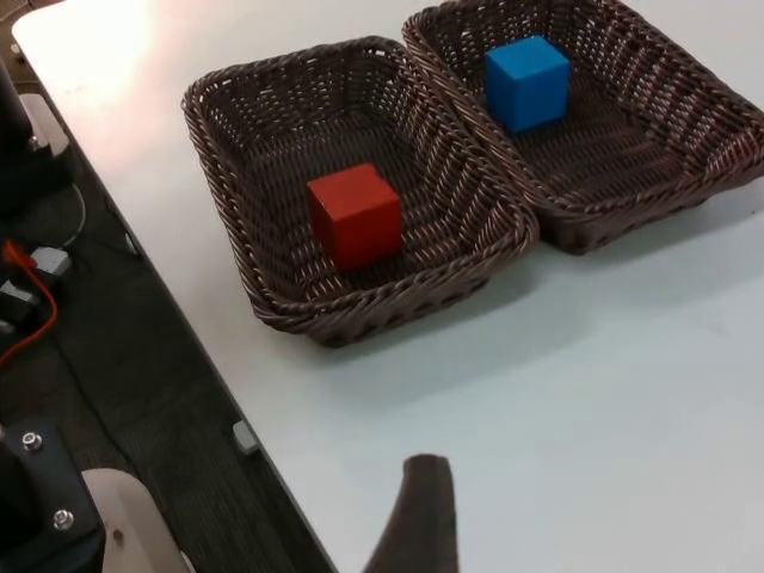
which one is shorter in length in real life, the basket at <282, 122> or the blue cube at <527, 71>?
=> The blue cube
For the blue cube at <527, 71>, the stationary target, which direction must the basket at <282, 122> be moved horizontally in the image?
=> Right
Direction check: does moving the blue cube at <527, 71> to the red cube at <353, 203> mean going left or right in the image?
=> Left
